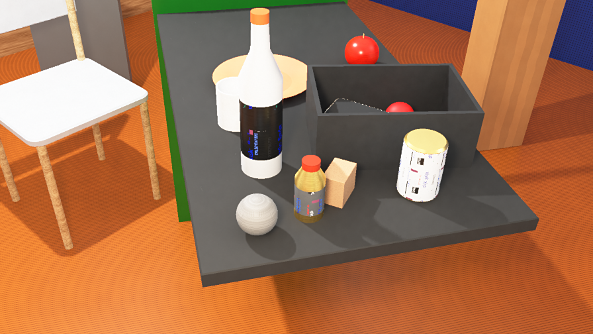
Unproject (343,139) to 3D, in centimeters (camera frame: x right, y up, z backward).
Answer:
(8.5, 4.9, -104.0)

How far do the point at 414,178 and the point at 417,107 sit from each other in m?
0.300

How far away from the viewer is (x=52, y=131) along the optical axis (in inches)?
70.30

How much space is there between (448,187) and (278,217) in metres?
0.318

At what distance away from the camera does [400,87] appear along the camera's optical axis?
1.204m

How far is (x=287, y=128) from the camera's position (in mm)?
1195

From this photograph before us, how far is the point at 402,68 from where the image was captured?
1179 mm

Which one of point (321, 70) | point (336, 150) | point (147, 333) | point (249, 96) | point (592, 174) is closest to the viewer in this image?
point (249, 96)

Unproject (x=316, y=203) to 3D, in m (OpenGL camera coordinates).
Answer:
(0.033, -0.060, -0.939)

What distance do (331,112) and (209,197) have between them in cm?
30.5

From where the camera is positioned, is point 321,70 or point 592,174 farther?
point 592,174

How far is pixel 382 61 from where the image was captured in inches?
57.69

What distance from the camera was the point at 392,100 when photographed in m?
1.222

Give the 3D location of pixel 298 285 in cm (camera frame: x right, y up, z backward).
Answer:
(0.5, -39.3, -191.1)

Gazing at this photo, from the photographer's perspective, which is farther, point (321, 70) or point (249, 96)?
point (321, 70)

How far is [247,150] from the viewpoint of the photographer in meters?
1.027

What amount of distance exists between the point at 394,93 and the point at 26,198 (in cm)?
164.0

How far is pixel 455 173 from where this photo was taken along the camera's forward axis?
1.083 m

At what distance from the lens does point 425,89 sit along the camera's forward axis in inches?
47.71

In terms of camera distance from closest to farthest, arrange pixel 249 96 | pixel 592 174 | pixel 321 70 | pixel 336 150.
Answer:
pixel 249 96, pixel 336 150, pixel 321 70, pixel 592 174

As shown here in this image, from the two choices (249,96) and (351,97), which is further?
(351,97)

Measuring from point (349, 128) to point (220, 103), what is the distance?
284 mm

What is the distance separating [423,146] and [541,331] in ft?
3.720
